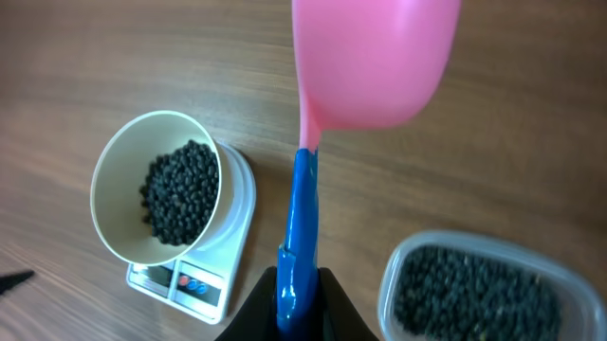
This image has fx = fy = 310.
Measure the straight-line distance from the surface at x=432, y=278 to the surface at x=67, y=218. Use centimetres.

53.7 cm

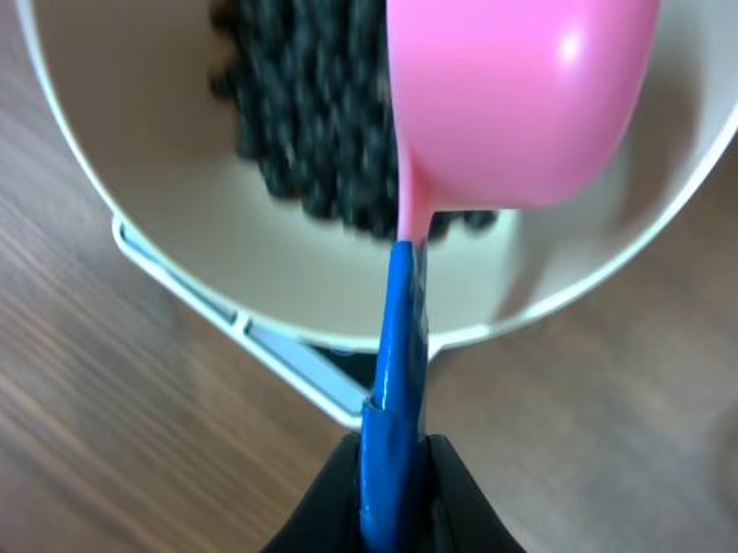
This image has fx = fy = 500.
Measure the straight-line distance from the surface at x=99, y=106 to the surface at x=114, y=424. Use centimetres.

21.2 cm

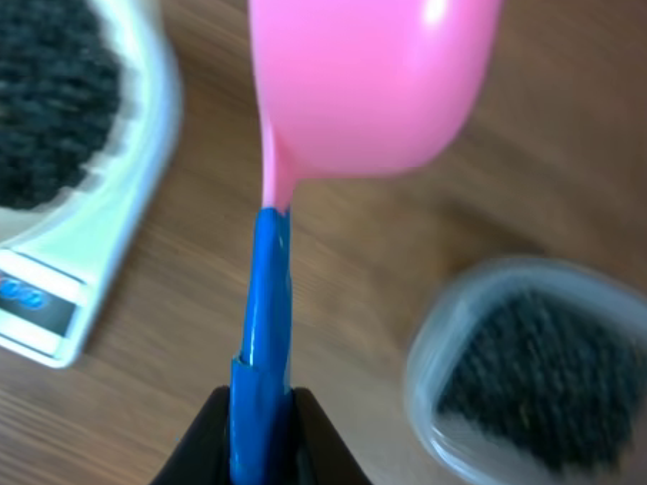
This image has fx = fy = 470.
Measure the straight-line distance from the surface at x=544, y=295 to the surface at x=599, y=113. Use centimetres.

13.0 cm

